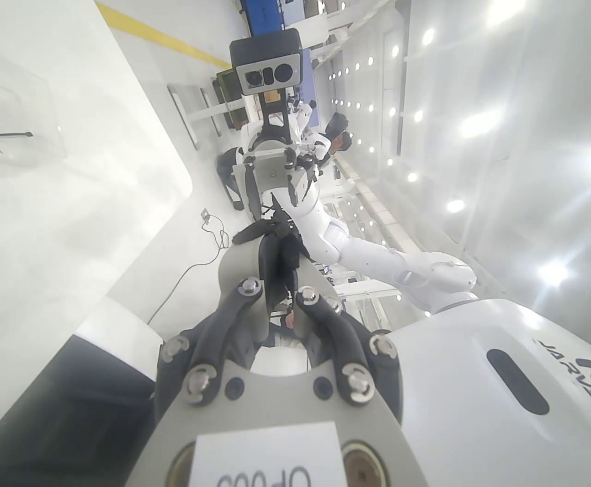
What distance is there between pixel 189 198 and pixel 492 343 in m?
1.841

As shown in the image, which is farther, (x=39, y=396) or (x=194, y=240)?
(x=194, y=240)

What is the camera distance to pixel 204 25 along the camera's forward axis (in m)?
2.606

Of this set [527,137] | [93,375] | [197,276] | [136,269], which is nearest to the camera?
[93,375]

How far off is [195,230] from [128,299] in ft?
2.480

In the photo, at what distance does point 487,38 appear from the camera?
319.6cm

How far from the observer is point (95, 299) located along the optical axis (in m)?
0.291

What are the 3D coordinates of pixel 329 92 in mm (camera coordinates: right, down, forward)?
(1339, -4416, 6101)

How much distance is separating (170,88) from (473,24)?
16.024 feet

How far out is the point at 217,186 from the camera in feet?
7.270

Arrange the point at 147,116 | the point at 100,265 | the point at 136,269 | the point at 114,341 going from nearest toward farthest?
the point at 100,265, the point at 147,116, the point at 114,341, the point at 136,269

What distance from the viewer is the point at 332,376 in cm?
6.4

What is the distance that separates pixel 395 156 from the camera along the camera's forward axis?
556.5cm

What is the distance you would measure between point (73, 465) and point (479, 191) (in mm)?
5361

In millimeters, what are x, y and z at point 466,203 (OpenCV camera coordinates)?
(3534, -751, 3992)

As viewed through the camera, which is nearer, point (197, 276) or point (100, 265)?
point (100, 265)

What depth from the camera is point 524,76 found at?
9.498 feet

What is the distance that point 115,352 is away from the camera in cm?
59.4

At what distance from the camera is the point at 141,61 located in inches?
56.27

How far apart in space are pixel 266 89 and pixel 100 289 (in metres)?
0.349

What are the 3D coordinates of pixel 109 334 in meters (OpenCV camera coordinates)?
(-0.500, 0.266, 0.590)

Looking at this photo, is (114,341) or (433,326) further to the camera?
(114,341)

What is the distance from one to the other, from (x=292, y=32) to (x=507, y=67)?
4984mm
